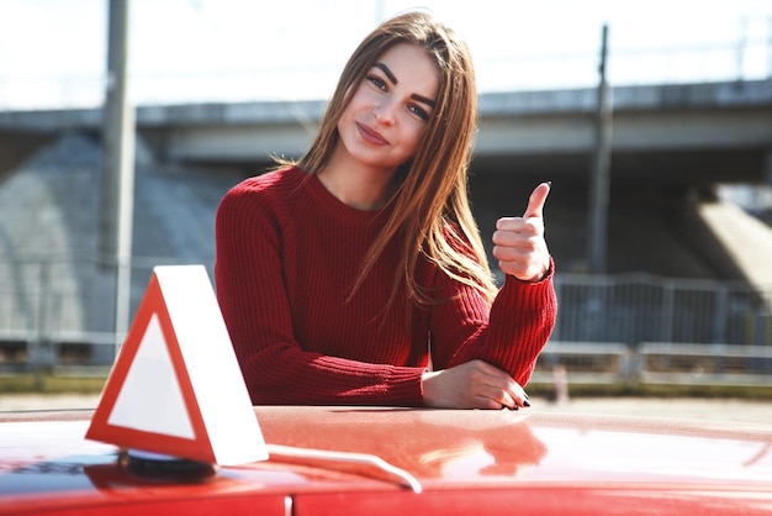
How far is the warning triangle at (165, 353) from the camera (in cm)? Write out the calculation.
Endpoints: (179, 265), (179, 457)
Actual size ≈ 23.4 cm
Size in the image = 457 − 265 = 192 px
Focal length ≈ 1120 px
Distance = focal length × actual size / size in the image = 1120 × 23.4 / 192 = 136.5 cm
